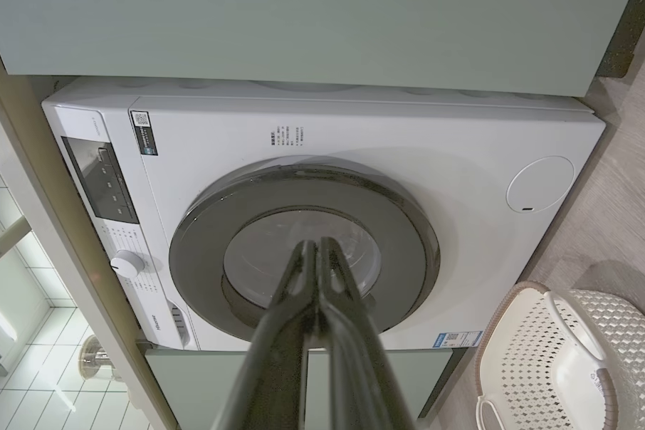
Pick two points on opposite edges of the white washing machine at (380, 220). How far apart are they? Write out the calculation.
Actual span ≈ 82.4 cm
Opposite edges: (89, 211), (548, 226)
Span in the image = sqrt((548 - 89)^2 + (226 - 211)^2) = 459 px
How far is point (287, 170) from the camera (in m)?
0.494
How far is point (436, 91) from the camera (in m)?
0.501
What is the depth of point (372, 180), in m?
0.512
